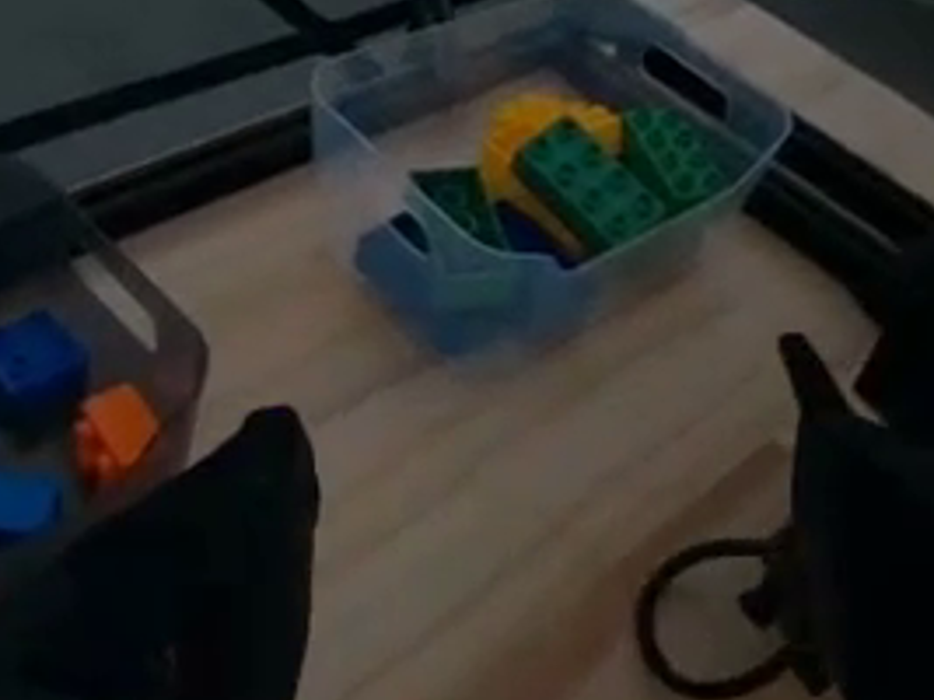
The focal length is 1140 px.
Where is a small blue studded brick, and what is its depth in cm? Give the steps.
Pixel: (29, 362)
Edges: (16, 322), (49, 422)
Size in pixels = sqrt((49 - 16)**2 + (422 - 322)**2) = 105 px
Actual size ~ 3.9 cm
Distance = focal length * actual size / size in pixels = 1140 * 3.9 / 105 = 42.3 cm
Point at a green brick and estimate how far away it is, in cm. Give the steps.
Pixel: (575, 176)
Edges: (535, 136), (636, 237)
Size in pixels = sqrt((636 - 535)**2 + (237 - 136)**2) = 143 px
Actual size ~ 6.3 cm
Distance = focal length * actual size / size in pixels = 1140 * 6.3 / 143 = 50.2 cm
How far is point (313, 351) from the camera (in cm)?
47.6
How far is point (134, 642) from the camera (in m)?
0.062
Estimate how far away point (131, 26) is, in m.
2.020
